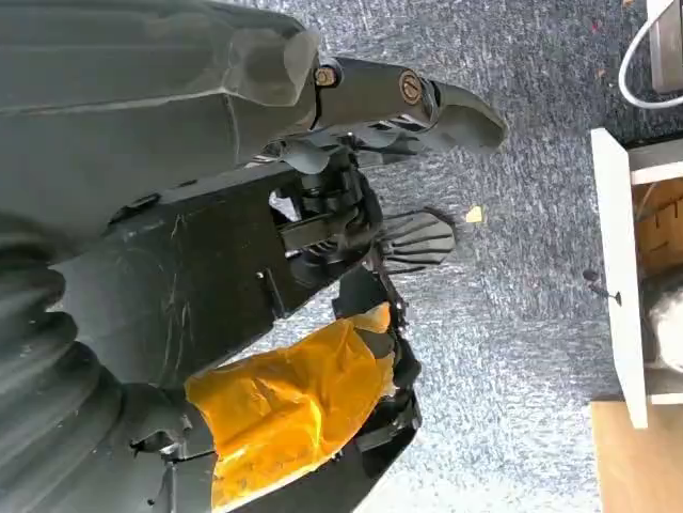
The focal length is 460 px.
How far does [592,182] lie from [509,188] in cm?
14.4

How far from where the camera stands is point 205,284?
273mm

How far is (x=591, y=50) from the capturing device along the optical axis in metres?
0.699

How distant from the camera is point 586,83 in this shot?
71.8 cm

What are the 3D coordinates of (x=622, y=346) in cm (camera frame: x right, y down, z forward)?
(50.8, 16.3, 77.6)

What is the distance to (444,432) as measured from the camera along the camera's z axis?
1125 mm

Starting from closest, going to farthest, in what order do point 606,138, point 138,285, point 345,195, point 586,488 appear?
point 138,285 < point 345,195 < point 606,138 < point 586,488

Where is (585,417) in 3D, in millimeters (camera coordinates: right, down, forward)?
(546, 361, 968)

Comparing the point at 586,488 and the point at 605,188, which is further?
the point at 586,488

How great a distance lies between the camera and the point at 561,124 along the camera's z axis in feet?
2.477

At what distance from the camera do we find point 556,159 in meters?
0.779

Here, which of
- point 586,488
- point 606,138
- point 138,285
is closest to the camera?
point 138,285

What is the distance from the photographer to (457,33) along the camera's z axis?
2.488 ft

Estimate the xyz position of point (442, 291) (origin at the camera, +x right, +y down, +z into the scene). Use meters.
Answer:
(0.216, 0.074, 0.964)

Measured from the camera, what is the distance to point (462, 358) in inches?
39.97

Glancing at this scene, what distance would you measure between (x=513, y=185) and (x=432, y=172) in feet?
0.502

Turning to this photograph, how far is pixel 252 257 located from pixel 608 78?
699 mm

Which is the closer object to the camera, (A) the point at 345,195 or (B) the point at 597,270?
(A) the point at 345,195

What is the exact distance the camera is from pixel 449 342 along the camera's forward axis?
1011 mm

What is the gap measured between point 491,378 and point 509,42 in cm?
69.3

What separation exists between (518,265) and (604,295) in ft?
0.568

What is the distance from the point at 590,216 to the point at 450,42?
1.300ft

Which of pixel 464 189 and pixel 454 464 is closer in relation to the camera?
pixel 464 189
